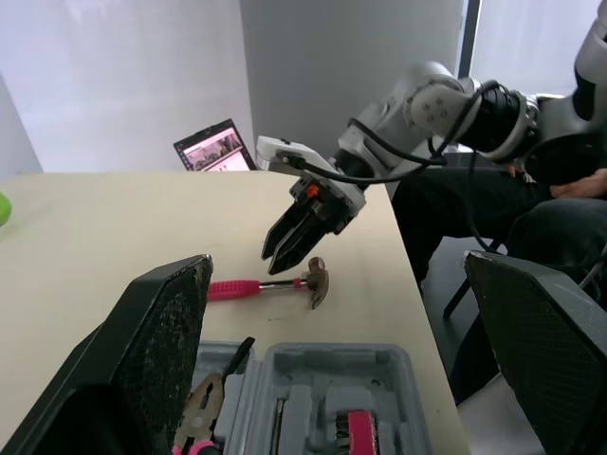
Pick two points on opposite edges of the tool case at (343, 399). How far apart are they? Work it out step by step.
Real size ≈ 14.1 cm
Endpoints: (224, 399), (418, 399)
Size in the image = 418 - 224 = 194 px
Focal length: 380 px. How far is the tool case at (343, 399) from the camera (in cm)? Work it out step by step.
Depth = focal length * real size / size in the image = 380 * 14.1 / 194 = 27.6 cm
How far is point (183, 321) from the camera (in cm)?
8.2
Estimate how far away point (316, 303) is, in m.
0.381
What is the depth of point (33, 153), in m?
0.852
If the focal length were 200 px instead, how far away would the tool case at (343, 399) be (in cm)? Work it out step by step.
Depth = focal length * real size / size in the image = 200 * 14.1 / 194 = 14.5 cm
